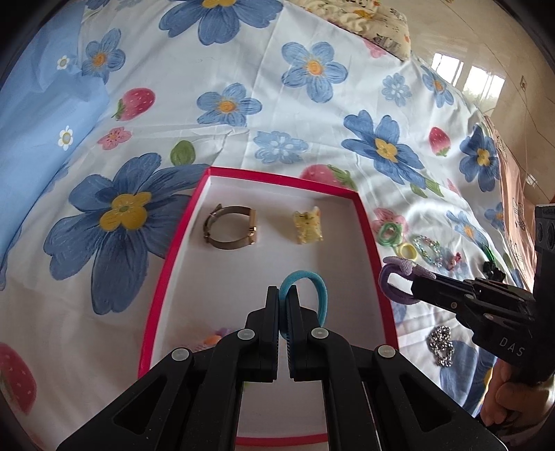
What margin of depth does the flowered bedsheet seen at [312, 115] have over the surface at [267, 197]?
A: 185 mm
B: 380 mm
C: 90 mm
A: 185 mm
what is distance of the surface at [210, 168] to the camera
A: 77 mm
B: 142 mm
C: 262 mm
C: 262 mm
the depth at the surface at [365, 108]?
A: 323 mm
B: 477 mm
B: 477 mm
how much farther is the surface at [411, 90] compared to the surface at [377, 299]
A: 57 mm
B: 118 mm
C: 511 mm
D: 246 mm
D: 246 mm
